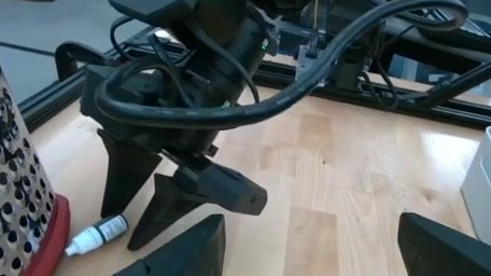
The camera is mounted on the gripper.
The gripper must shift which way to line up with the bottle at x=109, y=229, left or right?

left

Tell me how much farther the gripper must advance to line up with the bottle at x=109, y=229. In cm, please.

15

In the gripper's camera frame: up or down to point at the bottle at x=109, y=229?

down

